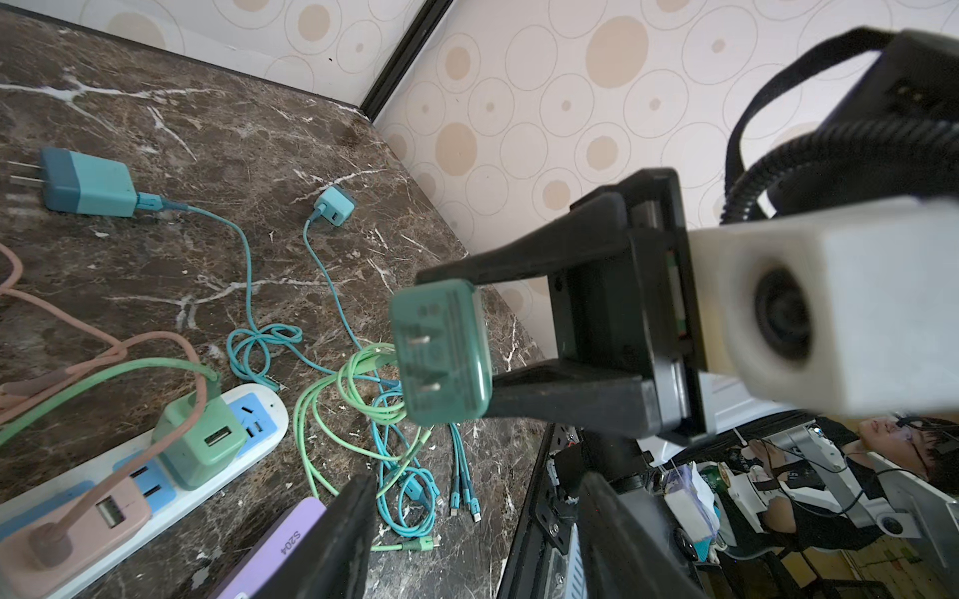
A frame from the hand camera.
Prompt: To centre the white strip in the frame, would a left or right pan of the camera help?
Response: left

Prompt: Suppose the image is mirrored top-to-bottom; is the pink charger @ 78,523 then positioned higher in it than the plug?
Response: yes

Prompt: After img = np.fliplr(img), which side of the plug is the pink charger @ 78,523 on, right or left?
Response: right

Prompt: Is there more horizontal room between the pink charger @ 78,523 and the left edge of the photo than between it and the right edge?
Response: no

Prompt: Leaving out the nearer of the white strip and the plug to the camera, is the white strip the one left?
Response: yes

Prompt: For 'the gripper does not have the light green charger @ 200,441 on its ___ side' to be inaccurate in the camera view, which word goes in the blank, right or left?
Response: left

